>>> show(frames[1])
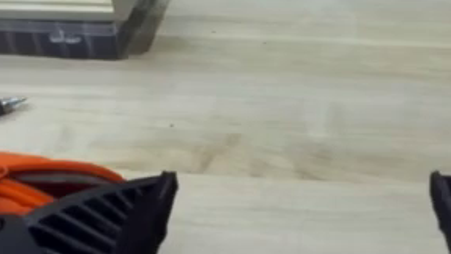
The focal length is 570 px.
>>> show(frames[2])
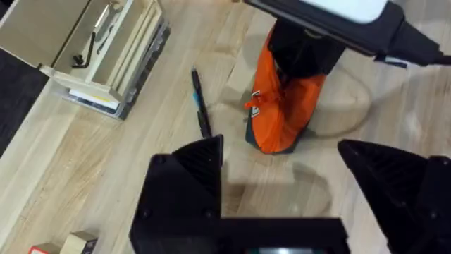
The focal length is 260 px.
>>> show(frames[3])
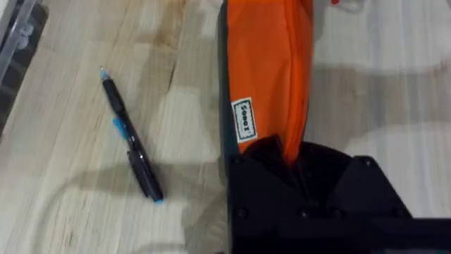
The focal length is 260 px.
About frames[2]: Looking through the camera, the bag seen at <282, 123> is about 33.5 centimetres away.
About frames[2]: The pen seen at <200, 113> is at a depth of 42.0 centimetres.
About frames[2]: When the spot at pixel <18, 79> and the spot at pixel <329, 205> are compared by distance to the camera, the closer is the spot at pixel <329, 205>.
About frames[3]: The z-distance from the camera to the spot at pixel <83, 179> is 23.2 centimetres.
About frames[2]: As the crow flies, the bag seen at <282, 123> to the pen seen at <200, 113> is 14.3 centimetres.
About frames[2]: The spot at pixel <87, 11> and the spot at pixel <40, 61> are 11.4 centimetres apart.
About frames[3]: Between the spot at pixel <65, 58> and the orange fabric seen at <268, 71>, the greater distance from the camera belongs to the spot at pixel <65, 58>.
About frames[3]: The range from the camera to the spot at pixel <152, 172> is 23.7 centimetres.
